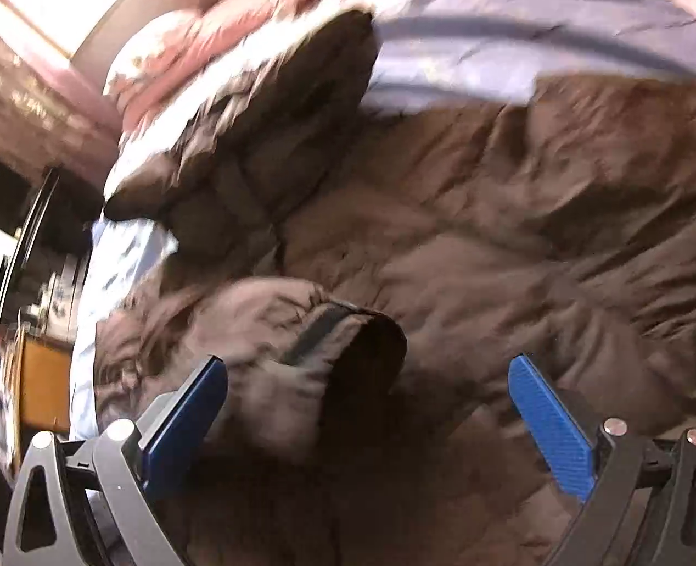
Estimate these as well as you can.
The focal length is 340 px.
Along the camera's viewing axis, pixel 319,187 is 0.330 m out.
The depth gap between pixel 546,268 and the farther pixel 308,172 is 0.171 m.
In camera coordinates, pixel 634,116 has a depth of 0.145 m.
Measured in 3D, the distance from pixel 546,268 to pixel 326,231 is 0.191 m.
Pixel 616,472 sits 0.045 m from the camera.
Pixel 442,397 lies at roughly 0.183 m from the camera.
The vector from pixel 634,116 to pixel 319,187 has a length of 0.291 m.
